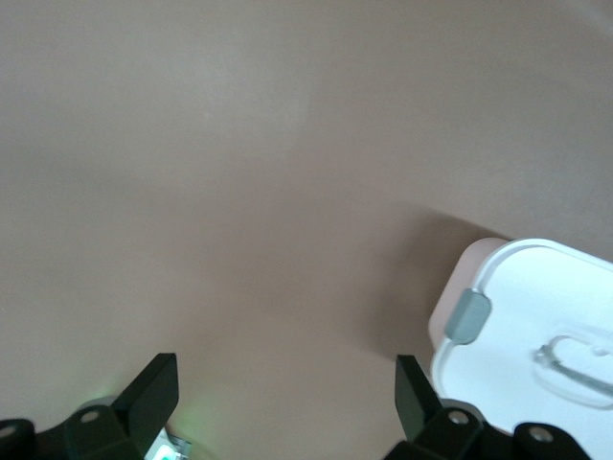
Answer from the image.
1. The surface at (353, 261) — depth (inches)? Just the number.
23.4
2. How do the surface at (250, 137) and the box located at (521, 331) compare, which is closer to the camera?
box located at (521, 331)
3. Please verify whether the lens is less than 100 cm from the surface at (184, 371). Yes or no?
Yes
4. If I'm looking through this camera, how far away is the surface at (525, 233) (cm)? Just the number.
56.4
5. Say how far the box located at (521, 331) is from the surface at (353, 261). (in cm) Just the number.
25.0
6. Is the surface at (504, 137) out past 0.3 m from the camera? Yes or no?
Yes
